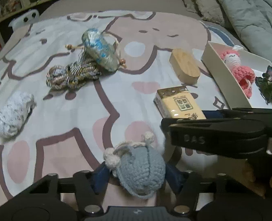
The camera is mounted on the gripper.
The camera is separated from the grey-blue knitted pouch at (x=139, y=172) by 0.118 metres.
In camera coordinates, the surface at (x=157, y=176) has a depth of 0.118 metres.
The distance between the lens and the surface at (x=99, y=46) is 0.213 metres.
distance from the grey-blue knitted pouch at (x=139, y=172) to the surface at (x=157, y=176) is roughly 0.015 metres
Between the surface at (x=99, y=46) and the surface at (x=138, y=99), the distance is 0.104 metres.
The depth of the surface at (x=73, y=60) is 0.284 metres.
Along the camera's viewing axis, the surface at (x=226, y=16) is 0.543 metres out.
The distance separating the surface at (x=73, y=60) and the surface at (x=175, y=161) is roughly 0.270 metres.
